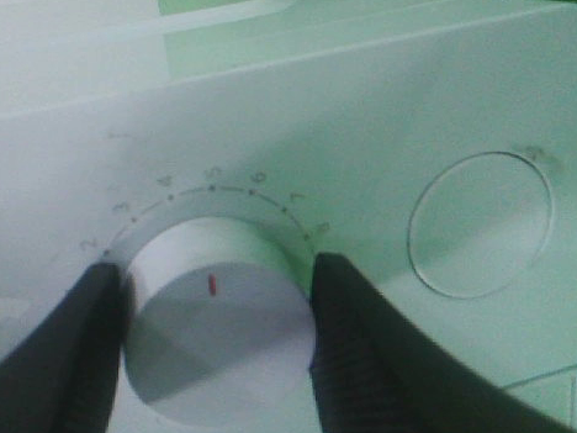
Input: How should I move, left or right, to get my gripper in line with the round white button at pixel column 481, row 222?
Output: right
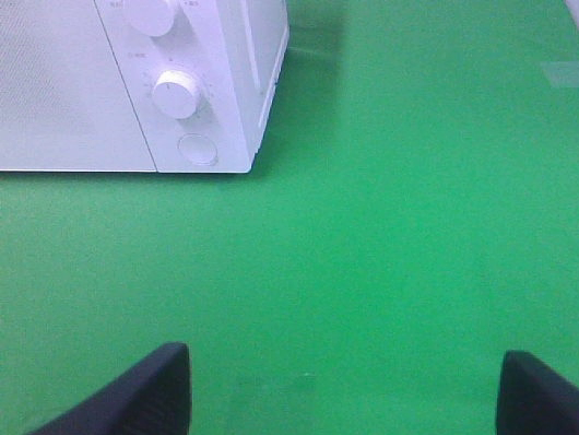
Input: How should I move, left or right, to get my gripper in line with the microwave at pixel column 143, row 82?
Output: left
